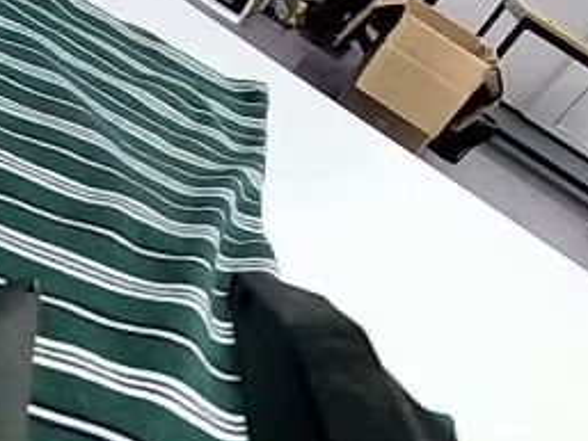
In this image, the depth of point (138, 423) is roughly 18.2 centimeters.
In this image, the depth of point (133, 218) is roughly 26.1 centimeters.
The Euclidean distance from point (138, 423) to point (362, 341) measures 12.1 centimeters.
